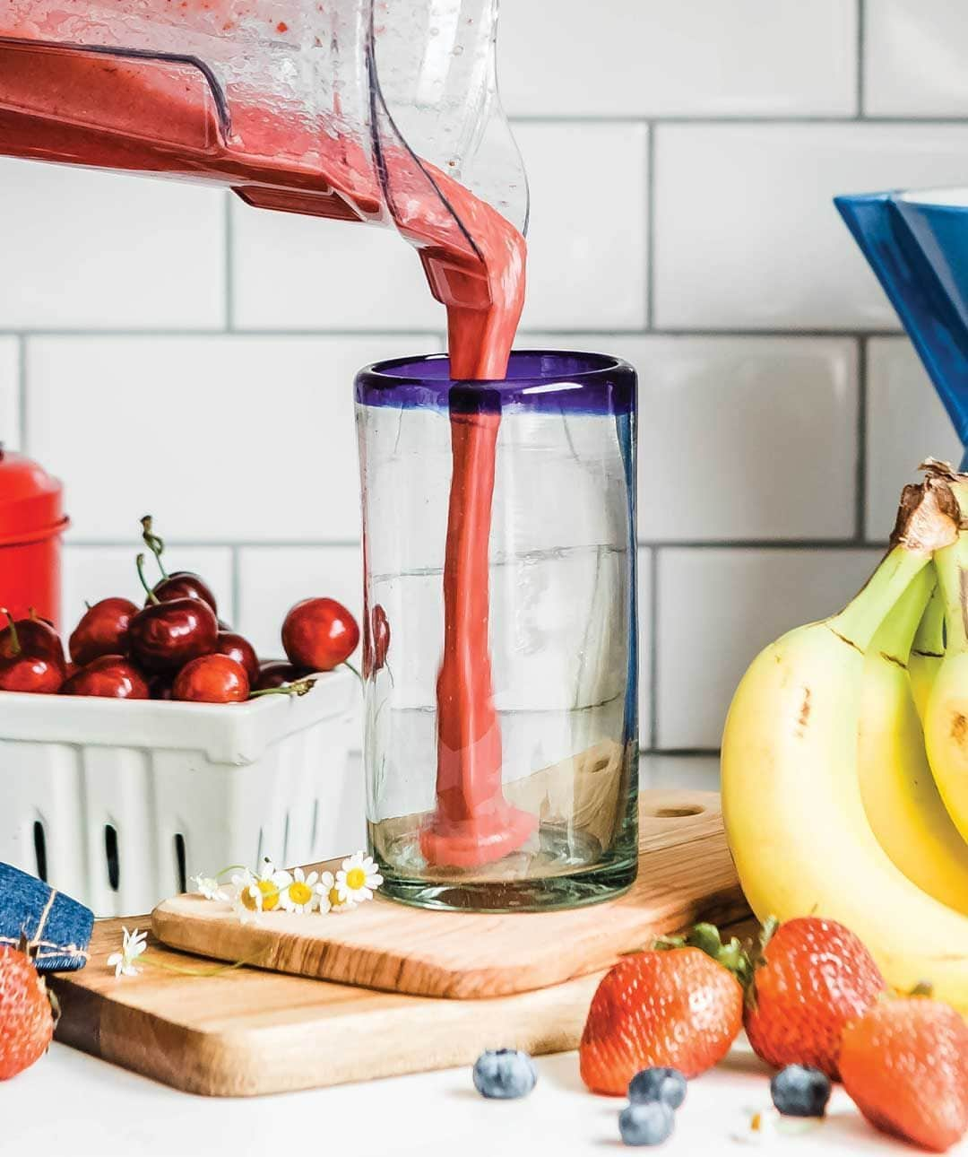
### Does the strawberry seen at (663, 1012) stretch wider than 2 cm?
Yep

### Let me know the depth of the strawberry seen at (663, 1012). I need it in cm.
59

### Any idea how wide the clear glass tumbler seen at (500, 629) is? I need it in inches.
3

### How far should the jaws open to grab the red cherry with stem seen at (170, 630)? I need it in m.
0.03

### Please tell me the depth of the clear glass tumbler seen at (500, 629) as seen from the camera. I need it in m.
0.68

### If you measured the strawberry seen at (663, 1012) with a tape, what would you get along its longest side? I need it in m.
0.05

